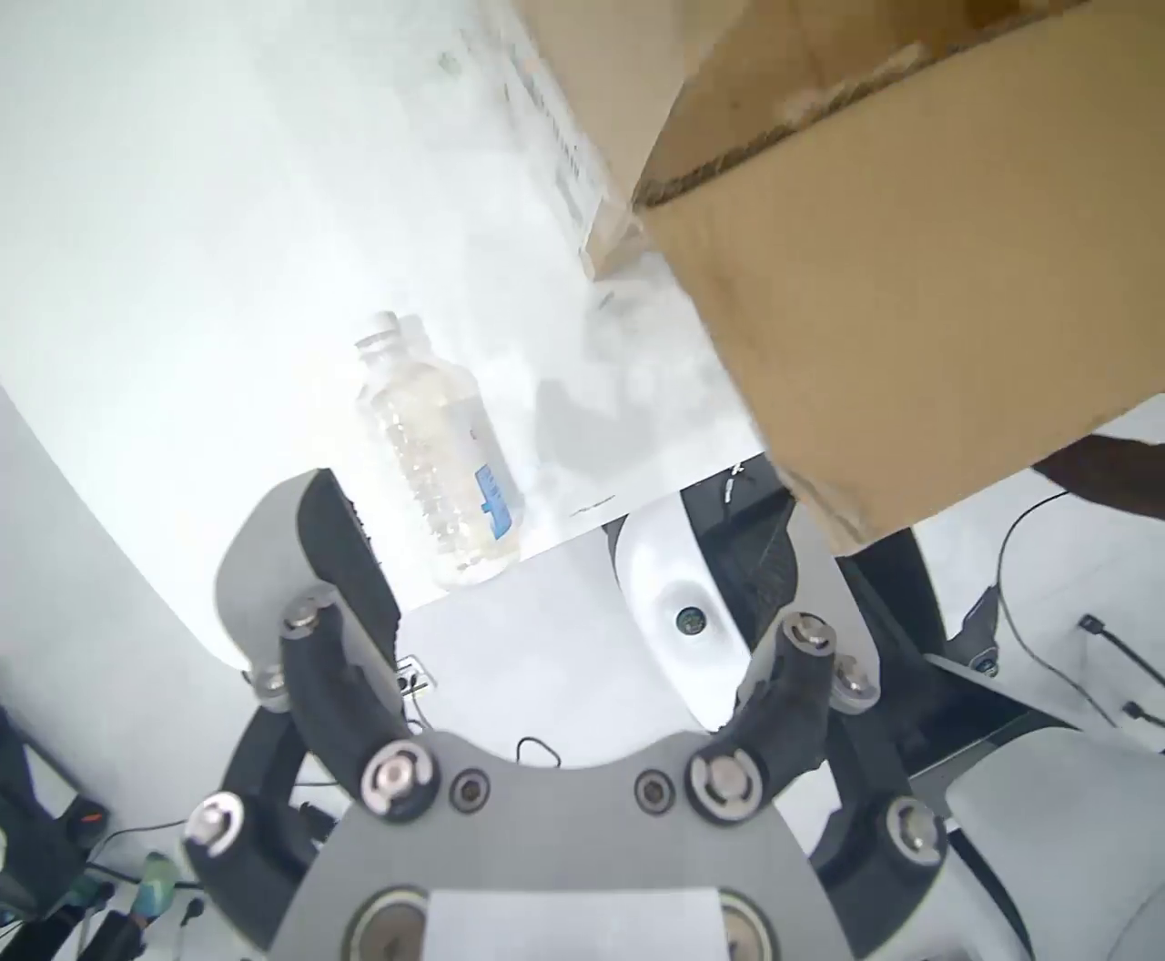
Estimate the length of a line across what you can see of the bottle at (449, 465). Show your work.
Actual size ~ 19.5 cm
Endpoints: (382, 312), (496, 572)
Size in pixels = sqrt((496 - 382)**2 + (572 - 312)**2) = 284 px
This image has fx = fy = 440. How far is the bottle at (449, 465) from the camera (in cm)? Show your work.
Depth = focal length * actual size / size in pixels = 440 * 19.5 / 284 = 30.2 cm
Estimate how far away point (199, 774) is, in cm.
118.0
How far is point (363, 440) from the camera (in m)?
0.32
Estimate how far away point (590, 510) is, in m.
0.34
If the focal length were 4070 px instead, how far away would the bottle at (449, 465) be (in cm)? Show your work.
Depth = focal length * actual size / size in pixels = 4070 * 19.5 / 284 = 279.5 cm
